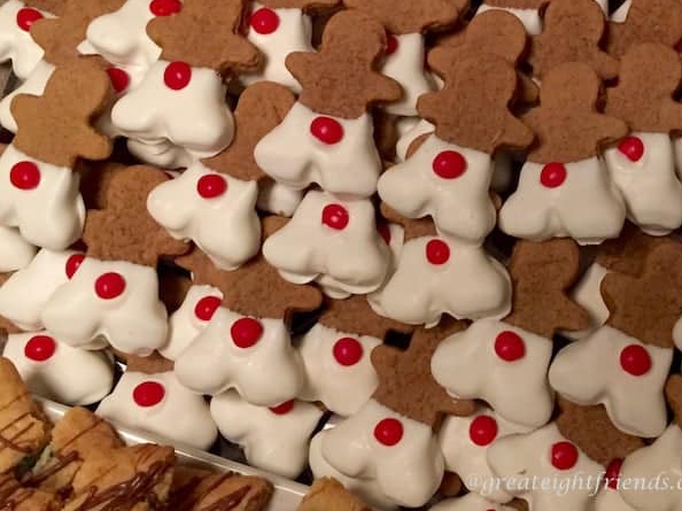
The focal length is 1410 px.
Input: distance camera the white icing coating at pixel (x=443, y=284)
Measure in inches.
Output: 18.4
